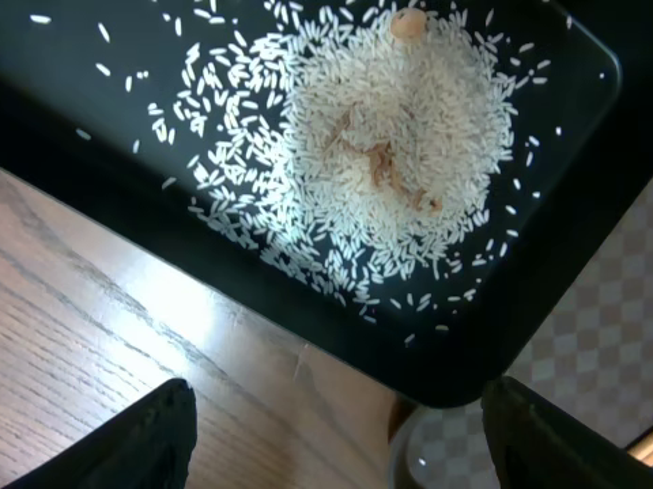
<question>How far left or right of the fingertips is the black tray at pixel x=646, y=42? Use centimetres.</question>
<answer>Right: 13.1 cm</answer>
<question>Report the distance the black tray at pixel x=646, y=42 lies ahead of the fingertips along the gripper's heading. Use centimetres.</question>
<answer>13.3 cm</answer>
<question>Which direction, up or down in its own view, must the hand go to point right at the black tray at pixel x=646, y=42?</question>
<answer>Up</answer>
